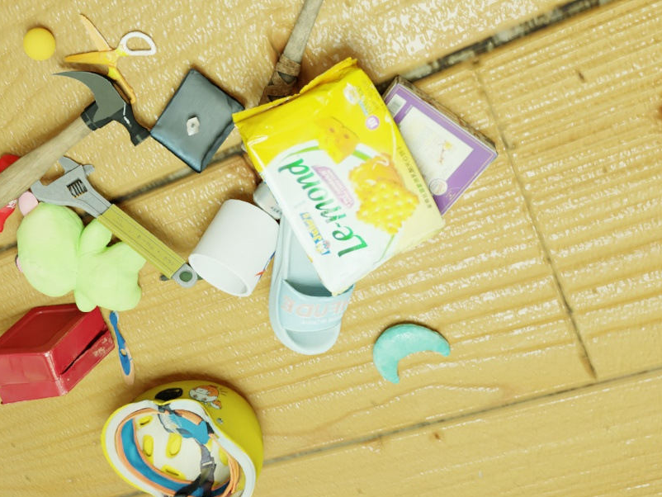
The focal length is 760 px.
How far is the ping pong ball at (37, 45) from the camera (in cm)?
95.9
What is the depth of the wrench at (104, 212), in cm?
101.4
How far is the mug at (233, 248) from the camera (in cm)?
98.7
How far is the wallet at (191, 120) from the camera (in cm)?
96.4
